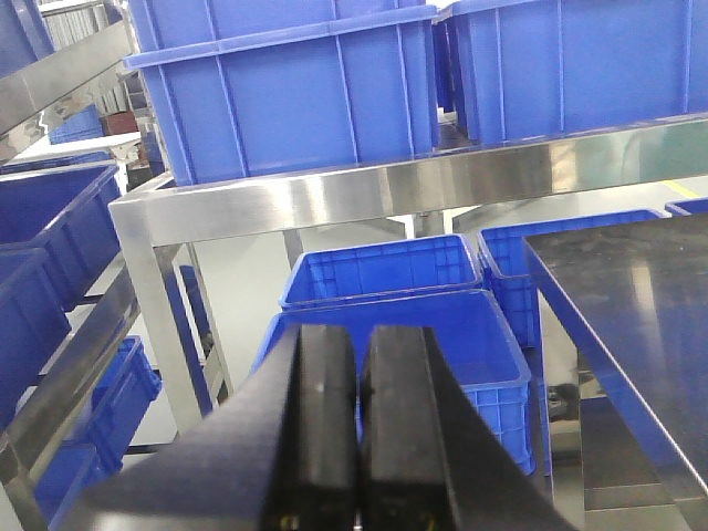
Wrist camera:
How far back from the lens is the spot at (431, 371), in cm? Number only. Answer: 9.8
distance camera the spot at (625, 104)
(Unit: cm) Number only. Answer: 62.2
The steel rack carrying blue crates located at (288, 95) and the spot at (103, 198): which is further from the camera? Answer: spot at (103, 198)
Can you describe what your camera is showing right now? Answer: I see blue plastic bins on and beneath stainless steel shelving and tables, with my dark gripper fingers at the bottom of the view.
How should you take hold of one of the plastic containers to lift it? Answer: Grip its rim and keep it level.
